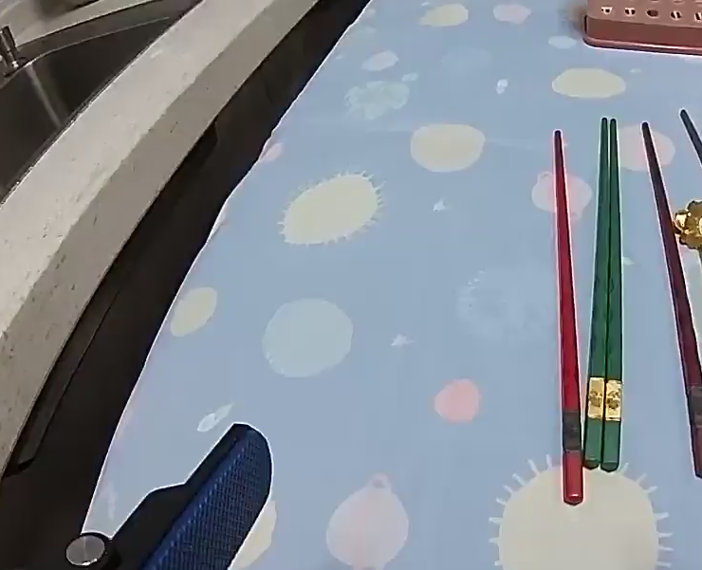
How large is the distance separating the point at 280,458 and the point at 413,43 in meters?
0.371

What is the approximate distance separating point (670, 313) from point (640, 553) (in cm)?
11.7

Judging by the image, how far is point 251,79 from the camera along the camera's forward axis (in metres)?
0.486

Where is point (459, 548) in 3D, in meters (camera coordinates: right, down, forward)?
(0.036, 0.100, 0.202)

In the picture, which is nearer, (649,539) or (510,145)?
(649,539)

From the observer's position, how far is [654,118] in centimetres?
33.4

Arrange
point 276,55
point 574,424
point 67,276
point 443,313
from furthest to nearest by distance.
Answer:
point 276,55, point 67,276, point 443,313, point 574,424

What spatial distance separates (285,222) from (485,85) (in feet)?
0.595

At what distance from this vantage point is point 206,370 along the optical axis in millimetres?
300

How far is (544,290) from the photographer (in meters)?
0.271

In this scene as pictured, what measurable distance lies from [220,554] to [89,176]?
31.0cm

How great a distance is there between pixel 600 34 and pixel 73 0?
0.779 metres

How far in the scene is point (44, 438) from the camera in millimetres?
286

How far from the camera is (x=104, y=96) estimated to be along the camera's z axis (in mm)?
438

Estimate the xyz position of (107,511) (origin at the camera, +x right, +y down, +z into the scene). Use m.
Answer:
(-0.128, 0.111, 0.261)

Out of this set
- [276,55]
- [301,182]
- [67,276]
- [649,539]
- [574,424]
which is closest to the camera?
[649,539]

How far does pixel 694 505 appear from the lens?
181 mm

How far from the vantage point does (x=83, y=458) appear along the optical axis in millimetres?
309

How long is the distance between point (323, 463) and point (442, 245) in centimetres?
13.3

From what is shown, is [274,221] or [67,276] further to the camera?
[274,221]

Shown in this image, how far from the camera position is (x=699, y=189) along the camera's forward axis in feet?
0.927

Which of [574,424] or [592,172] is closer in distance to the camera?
[574,424]

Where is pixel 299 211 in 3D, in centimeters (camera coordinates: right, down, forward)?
(-3.3, -4.5, 36.3)
